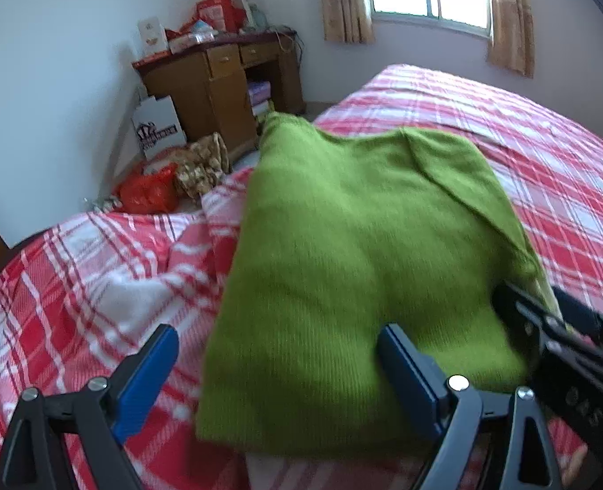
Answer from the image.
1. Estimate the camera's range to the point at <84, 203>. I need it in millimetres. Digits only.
1172
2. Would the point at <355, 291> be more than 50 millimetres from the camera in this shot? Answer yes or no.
Yes
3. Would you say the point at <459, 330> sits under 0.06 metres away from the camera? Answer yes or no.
No
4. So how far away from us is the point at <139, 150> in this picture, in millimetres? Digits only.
1438
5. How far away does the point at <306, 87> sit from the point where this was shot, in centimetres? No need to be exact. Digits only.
208
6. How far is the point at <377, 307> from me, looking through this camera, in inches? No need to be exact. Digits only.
4
